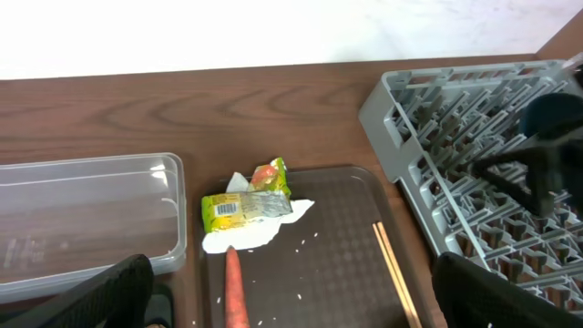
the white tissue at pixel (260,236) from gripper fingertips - 33 cm.
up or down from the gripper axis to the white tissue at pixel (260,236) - Down.
